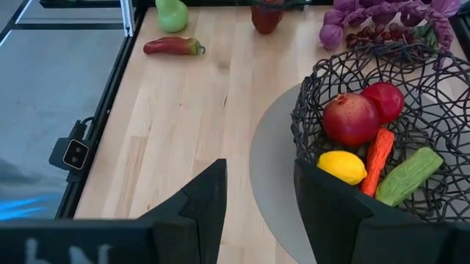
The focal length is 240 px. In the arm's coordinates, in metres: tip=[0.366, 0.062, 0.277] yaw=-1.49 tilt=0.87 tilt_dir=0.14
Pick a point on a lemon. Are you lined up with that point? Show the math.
Lemon: pixel (341, 166)
Spot straight below the gripper: (255, 234)
Gap right in the picture ≈ 0.127 m
Gap up in the picture ≈ 0.083 m
Picture right, in the arm's axes = (cos(yaw), sin(yaw)) = (cos(-1.49), sin(-1.49)) = (0.081, -0.997)
Picture up, in the arm's axes = (-sin(yaw), cos(yaw)) = (0.997, 0.081)
Move = gap right * picture right + gap up * picture up = 0.127 * (0.081, -0.997) + 0.083 * (0.997, 0.081) = (0.093, -0.120) m
New position = tip + move = (0.366, 0.062) + (0.093, -0.120) = (0.459, -0.058) m
Distance to move = sqrt(0.093^2 + (-0.120)^2) = 0.152 m
Lined up (within 0.02 m)? 0.152 >= 0.02, so no
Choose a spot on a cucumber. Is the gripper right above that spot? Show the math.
Cucumber: pixel (407, 176)
Spot straight below the gripper: (255, 234)
Gap right in the picture ≈ 0.216 m
Gap up in the picture ≈ 0.068 m
Picture right, in the arm's axes = (cos(yaw), sin(yaw)) = (cos(-1.49), sin(-1.49)) = (0.081, -0.997)
Picture up, in the arm's axes = (-sin(yaw), cos(yaw)) = (0.997, 0.081)
Move = gap right * picture right + gap up * picture up = 0.216 * (0.081, -0.997) + 0.068 * (0.997, 0.081) = (0.085, -0.210) m
New position = tip + move = (0.366, 0.062) + (0.085, -0.210) = (0.451, -0.148) m
Distance to move = sqrt(0.085^2 + (-0.210)^2) = 0.227 m
Lined up (within 0.02 m)? 0.227 >= 0.02, so no
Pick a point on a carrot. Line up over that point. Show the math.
Carrot: pixel (377, 158)
Spot straight below the gripper: (255, 234)
Gap right in the picture ≈ 0.188 m
Gap up in the picture ≈ 0.101 m
Picture right, in the arm's axes = (cos(yaw), sin(yaw)) = (cos(-1.49), sin(-1.49)) = (0.081, -0.997)
Picture up, in the arm's axes = (-sin(yaw), cos(yaw)) = (0.997, 0.081)
Move = gap right * picture right + gap up * picture up = 0.188 * (0.081, -0.997) + 0.101 * (0.997, 0.081) = (0.116, -0.179) m
New position = tip + move = (0.366, 0.062) + (0.116, -0.179) = (0.482, -0.117) m
Distance to move = sqrt(0.116^2 + (-0.179)^2) = 0.213 m
Lined up before the move (within 0.02 m)? 0.213 >= 0.02, so no
